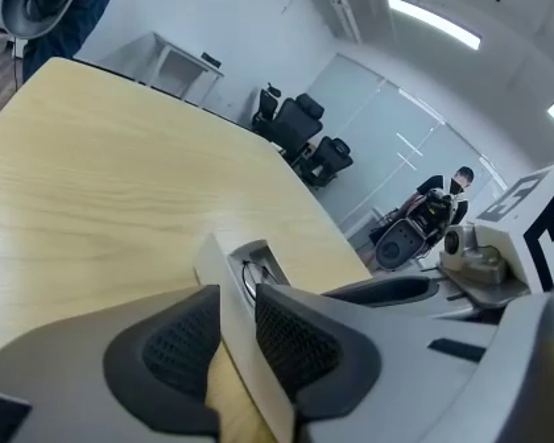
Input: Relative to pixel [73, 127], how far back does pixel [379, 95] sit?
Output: ~2.85 meters
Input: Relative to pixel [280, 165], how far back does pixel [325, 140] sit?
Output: ~2.19 meters
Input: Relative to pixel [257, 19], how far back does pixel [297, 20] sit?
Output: ~0.33 meters
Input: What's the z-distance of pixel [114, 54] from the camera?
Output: ~1.33 meters
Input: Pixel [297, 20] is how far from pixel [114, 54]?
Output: ~2.92 meters
